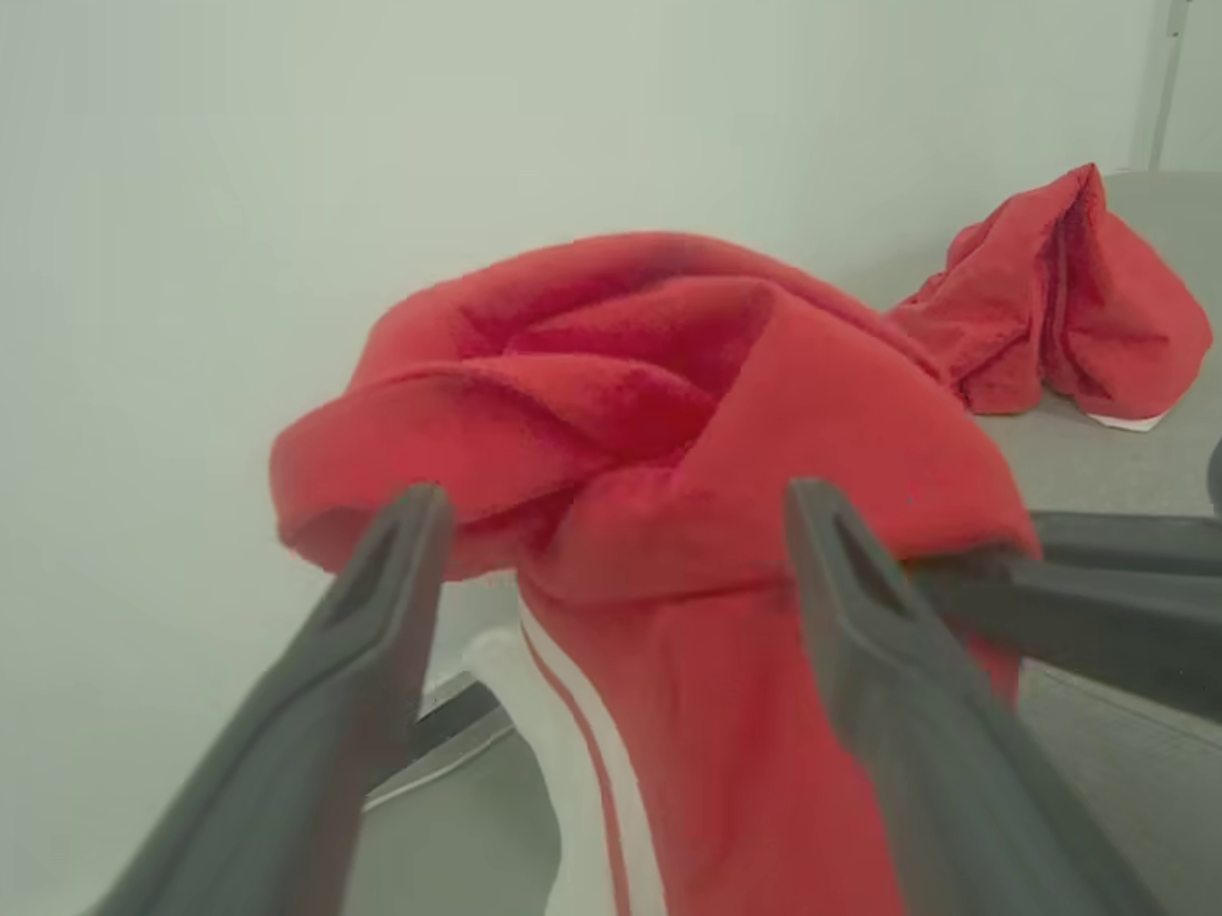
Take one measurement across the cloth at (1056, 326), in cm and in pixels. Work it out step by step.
Actual size: about 15.2 cm
Endpoints: (978, 223), (1135, 430)
Apparent size = sqrt((1135 - 978)^2 + (430 - 223)^2) = 260 px
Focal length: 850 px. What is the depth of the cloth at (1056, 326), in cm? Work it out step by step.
Distance = focal length * actual size / apparent size = 850 * 15.2 / 260 = 49.7 cm
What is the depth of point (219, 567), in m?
0.601
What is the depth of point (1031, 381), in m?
0.507
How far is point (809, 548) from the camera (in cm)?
9.3
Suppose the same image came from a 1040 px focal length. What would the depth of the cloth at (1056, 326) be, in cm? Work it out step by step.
Distance = focal length * actual size / apparent size = 1040 * 15.2 / 260 = 60.8 cm
